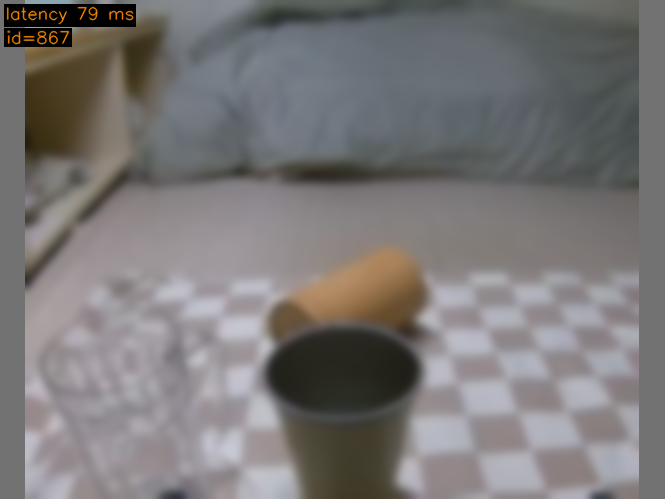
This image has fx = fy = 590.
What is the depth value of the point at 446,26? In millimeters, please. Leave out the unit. 1255
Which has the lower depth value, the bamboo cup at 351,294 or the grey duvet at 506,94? bamboo cup
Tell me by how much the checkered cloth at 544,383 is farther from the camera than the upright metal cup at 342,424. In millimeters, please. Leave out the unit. 170
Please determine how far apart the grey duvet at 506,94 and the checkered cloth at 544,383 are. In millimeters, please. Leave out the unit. 836
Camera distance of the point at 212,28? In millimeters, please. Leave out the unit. 1312
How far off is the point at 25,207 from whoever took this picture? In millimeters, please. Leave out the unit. 840
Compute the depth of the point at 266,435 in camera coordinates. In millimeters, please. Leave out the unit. 395
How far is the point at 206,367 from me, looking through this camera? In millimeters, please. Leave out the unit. 467
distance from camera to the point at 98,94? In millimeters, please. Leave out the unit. 1136
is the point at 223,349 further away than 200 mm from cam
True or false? true
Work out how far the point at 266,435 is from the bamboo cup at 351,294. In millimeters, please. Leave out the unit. 125
